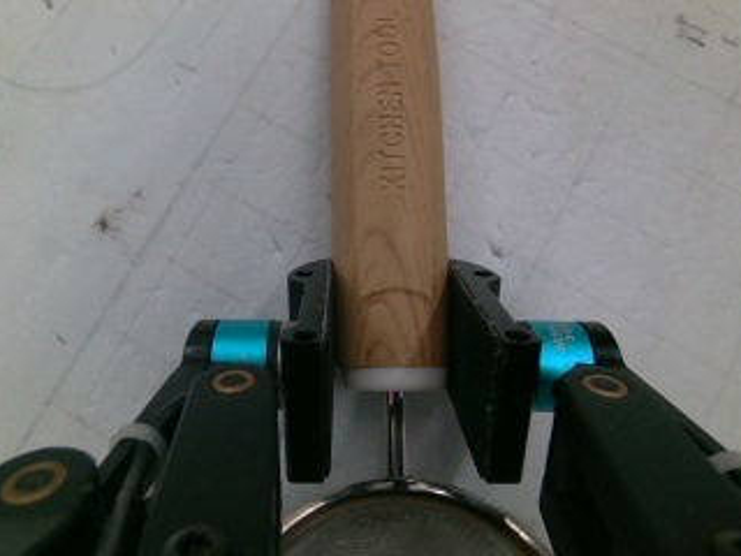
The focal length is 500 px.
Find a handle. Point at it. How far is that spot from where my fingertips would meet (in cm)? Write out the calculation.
Where the fingertips would meet: at (383, 311), depth ≈ 11.4 cm
Handle: at (385, 121), depth ≈ 8.7 cm
Forward = object depth - fingertip depth = 8.7 - 11.4 = -2.7 cm
Right of the fingertips ≈ -0.2 cm
Down from the fingertips ≈ -3.5 cm
Straight-line distance = sqrt(forward^2 + right^2 + down^2) = sqrt((-2.7)^2 + (-0.2)^2 + (-3.5)^2) = 4.4 cm
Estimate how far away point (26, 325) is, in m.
0.11
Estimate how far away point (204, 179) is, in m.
0.12
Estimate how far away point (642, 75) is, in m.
0.12
